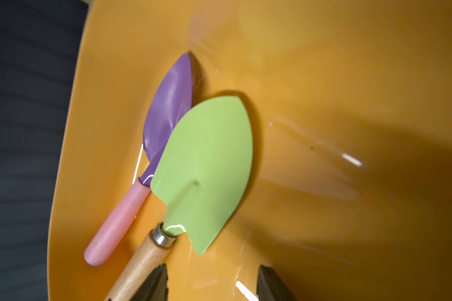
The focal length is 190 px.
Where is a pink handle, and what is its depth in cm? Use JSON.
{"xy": [111, 232], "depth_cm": 19.2}
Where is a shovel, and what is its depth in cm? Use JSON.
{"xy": [170, 105], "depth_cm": 15.1}
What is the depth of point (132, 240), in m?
0.215
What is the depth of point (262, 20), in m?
0.090
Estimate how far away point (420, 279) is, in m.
0.066
